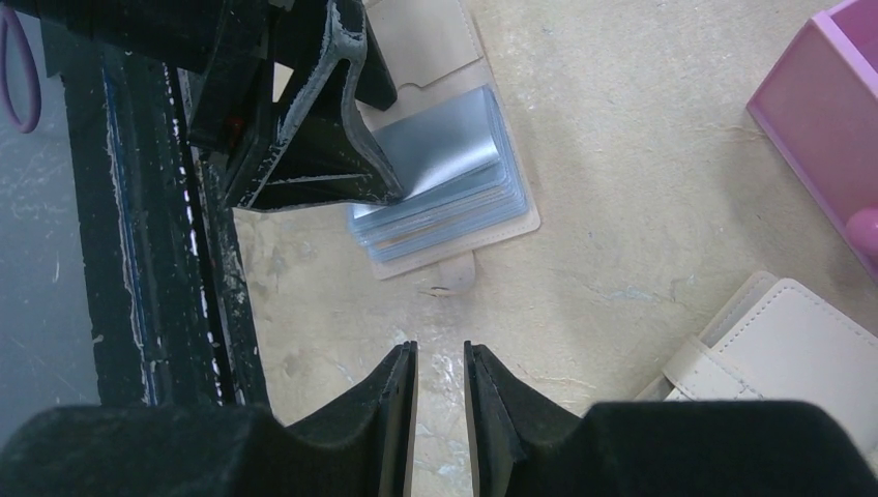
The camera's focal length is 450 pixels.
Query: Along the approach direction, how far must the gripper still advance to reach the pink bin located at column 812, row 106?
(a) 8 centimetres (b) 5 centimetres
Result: a
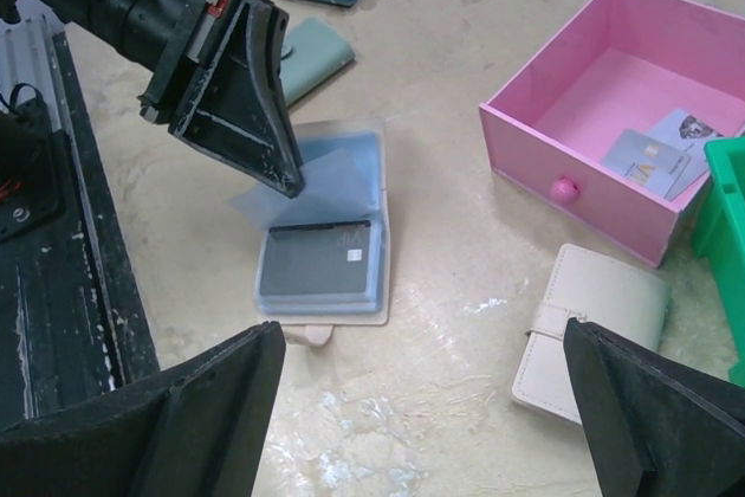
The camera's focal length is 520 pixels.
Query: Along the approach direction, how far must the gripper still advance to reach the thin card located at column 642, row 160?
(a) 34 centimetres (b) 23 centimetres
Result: b
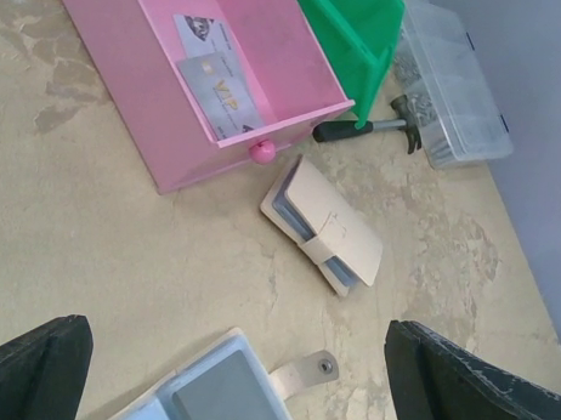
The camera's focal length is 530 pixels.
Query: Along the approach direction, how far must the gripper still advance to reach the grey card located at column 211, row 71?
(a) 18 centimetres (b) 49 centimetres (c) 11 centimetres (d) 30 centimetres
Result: d
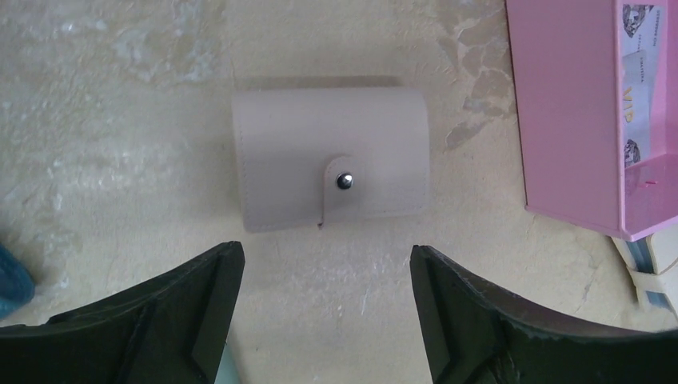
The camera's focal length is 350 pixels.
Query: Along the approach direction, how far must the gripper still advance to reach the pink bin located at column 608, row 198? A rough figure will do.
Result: 5 centimetres
